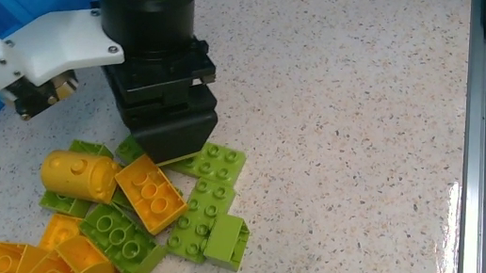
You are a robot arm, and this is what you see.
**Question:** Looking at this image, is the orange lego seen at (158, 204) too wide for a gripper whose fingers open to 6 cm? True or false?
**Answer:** false

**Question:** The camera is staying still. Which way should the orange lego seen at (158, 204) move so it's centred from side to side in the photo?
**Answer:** right

